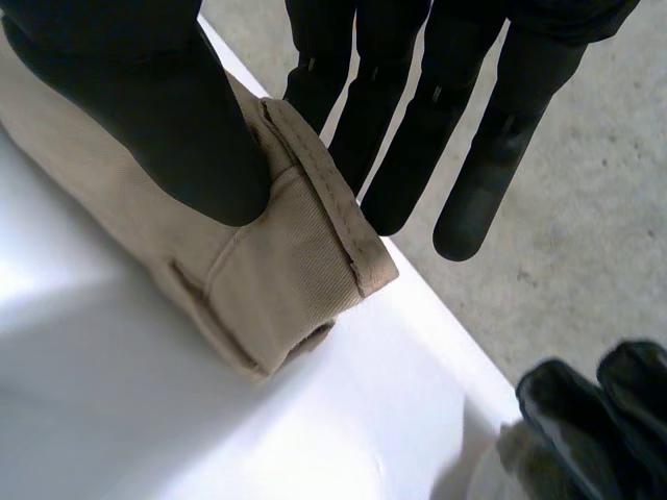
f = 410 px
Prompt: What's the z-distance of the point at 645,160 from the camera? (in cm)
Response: 46.5 centimeters.

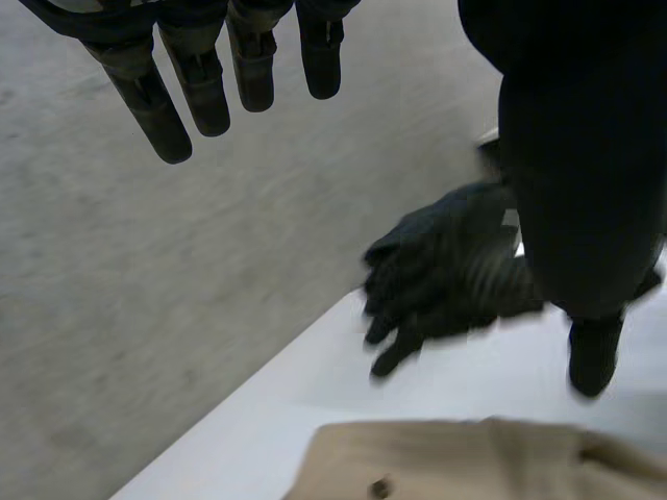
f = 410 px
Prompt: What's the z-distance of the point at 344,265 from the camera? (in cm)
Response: 99.2 centimeters.

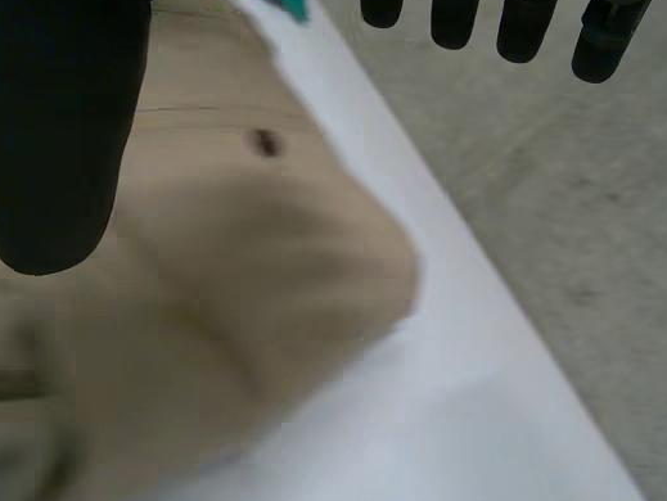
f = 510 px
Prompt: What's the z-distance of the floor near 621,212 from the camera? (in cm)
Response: 56.9 centimeters.

